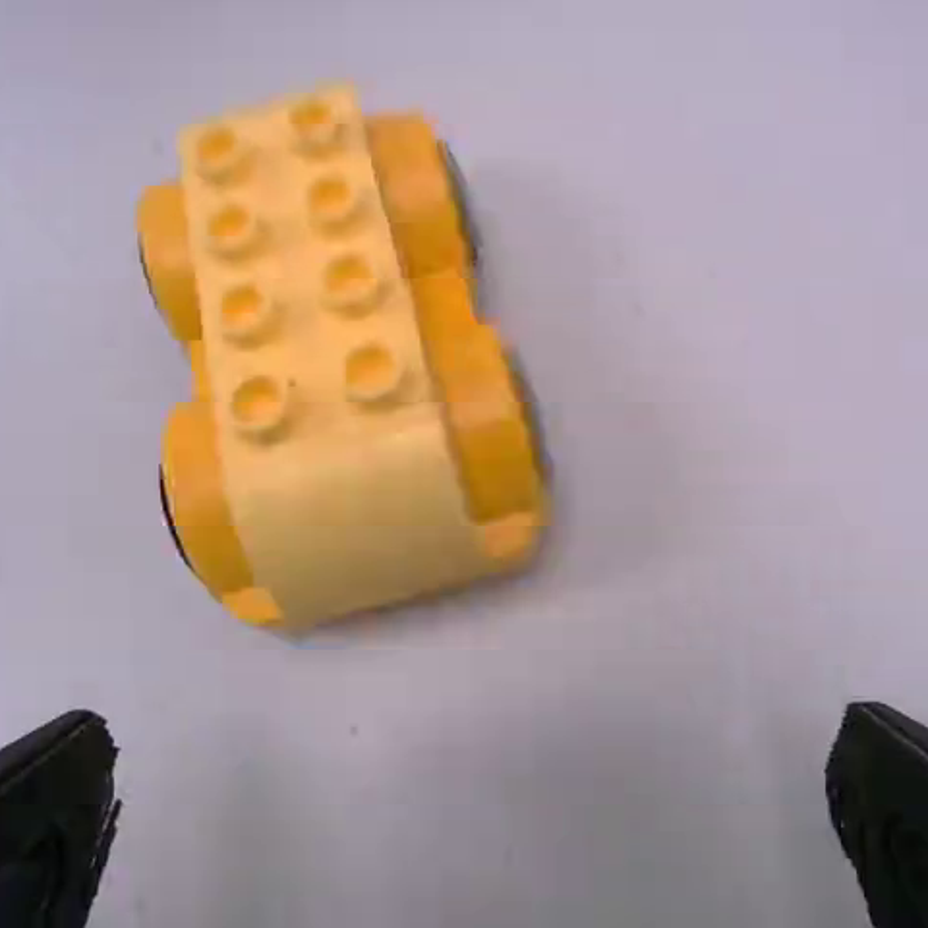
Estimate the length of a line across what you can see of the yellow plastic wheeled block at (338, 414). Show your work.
True size ≈ 8.4 cm
Edge pixels: (261, 106), (386, 605)
Size in the image = √((386 - 261)² + (605 - 106)²) = 514 px
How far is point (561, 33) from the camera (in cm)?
17.8
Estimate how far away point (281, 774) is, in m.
0.124
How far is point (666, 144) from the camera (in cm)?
16.2
